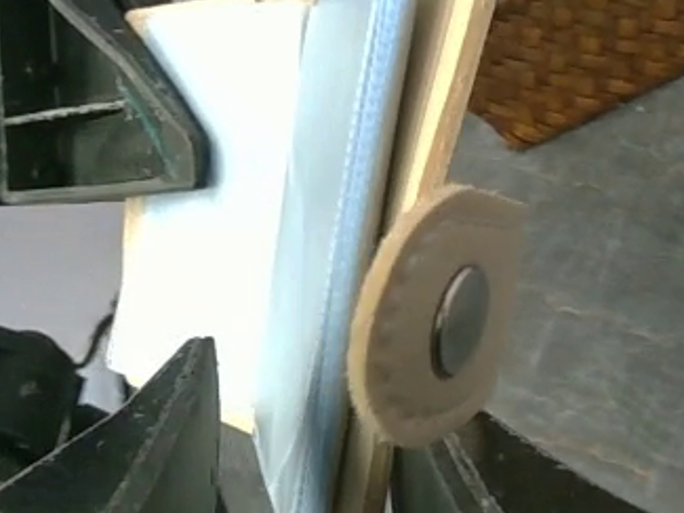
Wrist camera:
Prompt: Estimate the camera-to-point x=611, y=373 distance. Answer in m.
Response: 0.337m

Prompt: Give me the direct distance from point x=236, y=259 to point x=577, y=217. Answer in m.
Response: 0.223m

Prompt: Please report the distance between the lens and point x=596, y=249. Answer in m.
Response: 0.376m

